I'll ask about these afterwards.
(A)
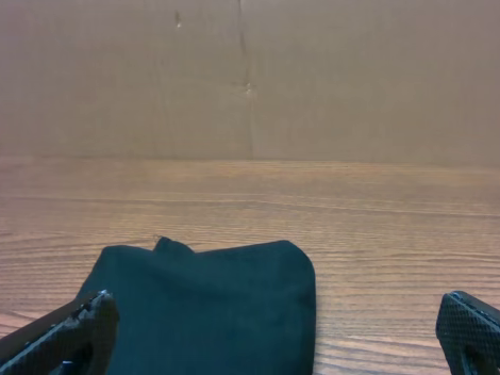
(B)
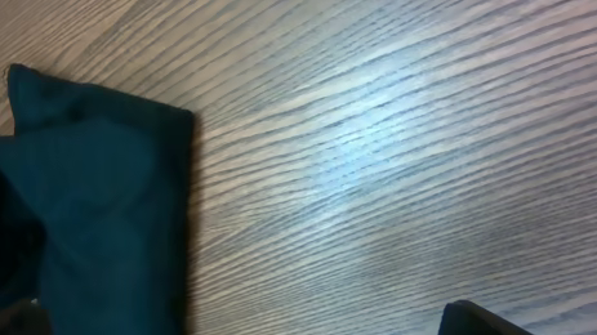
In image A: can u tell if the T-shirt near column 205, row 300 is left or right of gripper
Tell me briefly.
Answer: My answer: left.
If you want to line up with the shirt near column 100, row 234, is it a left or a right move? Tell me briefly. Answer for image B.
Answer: Left, judging by the image.
